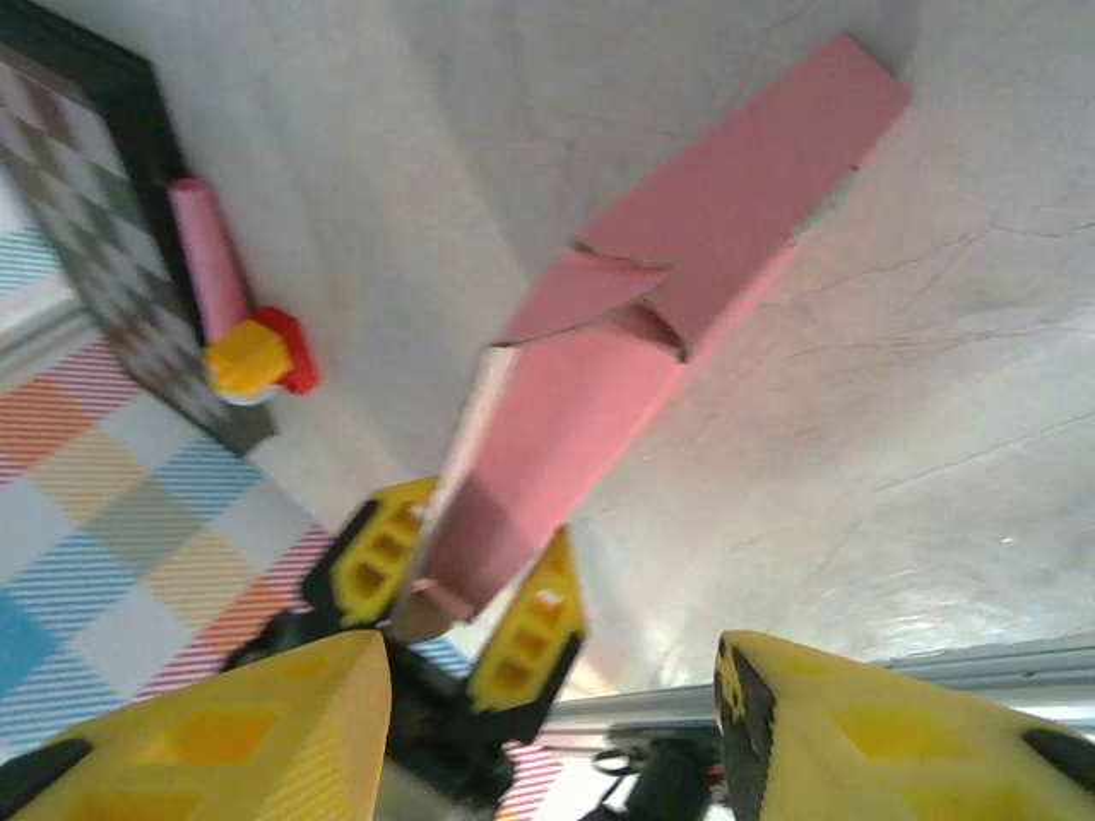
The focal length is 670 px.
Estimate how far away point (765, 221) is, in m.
0.129
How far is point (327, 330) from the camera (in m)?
0.466
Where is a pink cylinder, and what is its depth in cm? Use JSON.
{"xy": [218, 281], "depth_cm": 46.5}
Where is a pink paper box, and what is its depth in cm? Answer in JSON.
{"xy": [674, 264], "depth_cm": 11.4}
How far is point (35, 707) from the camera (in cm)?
65.8
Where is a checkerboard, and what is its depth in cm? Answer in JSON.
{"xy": [89, 154], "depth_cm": 41.0}
